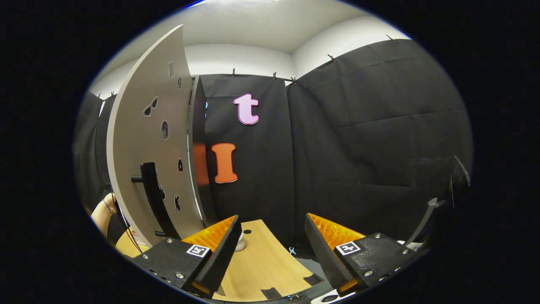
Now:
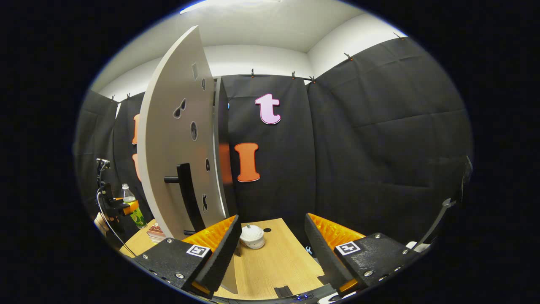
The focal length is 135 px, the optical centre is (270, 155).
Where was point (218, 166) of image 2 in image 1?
[192, 167]
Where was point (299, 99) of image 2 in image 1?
[278, 99]
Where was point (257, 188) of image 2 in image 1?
[235, 189]
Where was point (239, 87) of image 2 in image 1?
[219, 87]
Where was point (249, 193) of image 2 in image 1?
[227, 194]
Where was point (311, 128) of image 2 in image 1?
[289, 128]
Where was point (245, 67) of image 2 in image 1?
[227, 66]
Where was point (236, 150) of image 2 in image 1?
[212, 150]
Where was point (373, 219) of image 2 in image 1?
[353, 219]
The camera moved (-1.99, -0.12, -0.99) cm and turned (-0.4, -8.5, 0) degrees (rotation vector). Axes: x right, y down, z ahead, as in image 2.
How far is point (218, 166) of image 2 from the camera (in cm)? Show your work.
Same point in image 1: (192, 167)
Lens distortion: too large to triangulate
Depth by eye: about 48.2 cm
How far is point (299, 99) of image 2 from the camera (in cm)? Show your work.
Same point in image 1: (278, 99)
Lens distortion: too large to triangulate
Depth by eye: about 114.0 cm
